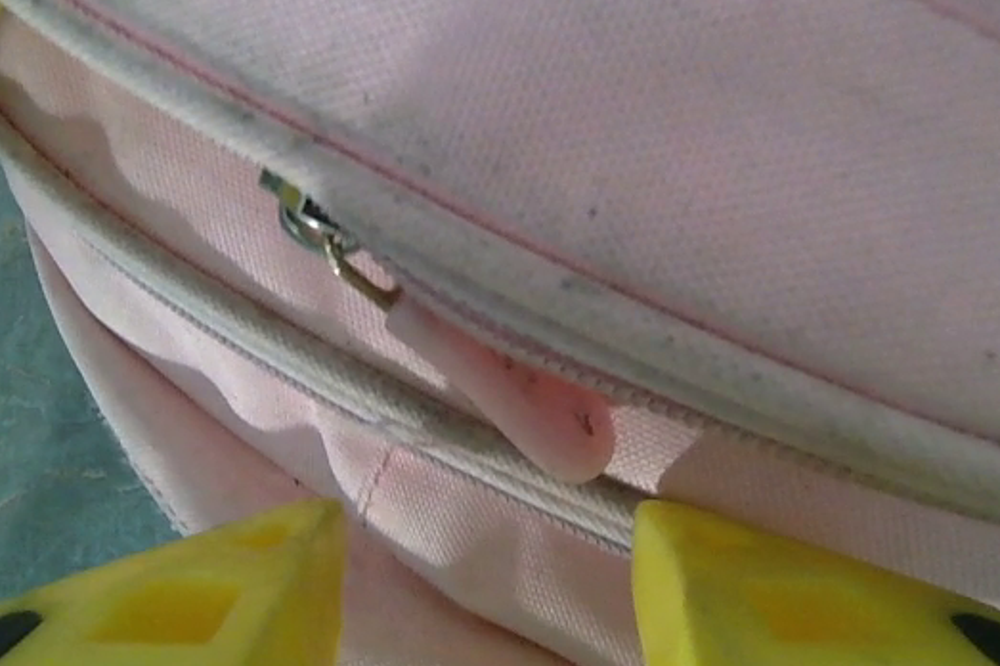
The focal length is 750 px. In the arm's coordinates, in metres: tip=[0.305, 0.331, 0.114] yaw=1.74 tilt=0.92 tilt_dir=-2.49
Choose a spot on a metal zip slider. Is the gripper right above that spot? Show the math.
Metal zip slider: at (551, 418)
Spot straight below the gripper: (515, 534)
Offset right in the picture ≈ 0.014 m
Offset up in the picture ≈ 0.013 m
Picture right, in the arm's axes = (cos(yaw), sin(yaw)) = (cos(1.74), sin(1.74)) = (-0.168, 0.986)
Picture up, in the arm's axes = (-sin(yaw), cos(yaw)) = (-0.986, -0.168)
Move = offset right × picture right + offset up × picture up = 0.014 × (-0.168, 0.986) + 0.013 × (-0.986, -0.168) = (-0.015, 0.012) m
Goal = tip + move = (0.305, 0.331) + (-0.015, 0.012) = (0.290, 0.343) m
Distance to move = √((-0.015)² + 0.012²) = 0.019 m
Lined up (within 0.02 m)? 0.019 < 0.02, so yes
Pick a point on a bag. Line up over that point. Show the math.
Bag: at (693, 102)
Spot straight below the gripper: (515, 534)
Offset right in the picture ≈ 0.036 m
Offset up in the picture ≈ 0.038 m
Picture right, in the arm's axes = (cos(yaw), sin(yaw)) = (cos(1.74), sin(1.74)) = (-0.168, 0.986)
Picture up, in the arm's axes = (-sin(yaw), cos(yaw)) = (-0.986, -0.168)
Move = offset right × picture right + offset up × picture up = 0.036 × (-0.168, 0.986) + 0.038 × (-0.986, -0.168) = (-0.044, 0.029) m
Goal = tip + move = (0.305, 0.331) + (-0.044, 0.029) = (0.261, 0.360) m
Distance to move = √((-0.044)² + 0.029²) = 0.053 m
Lined up to begin with (within 0.02 m)? 0.053 ≥ 0.02, so no
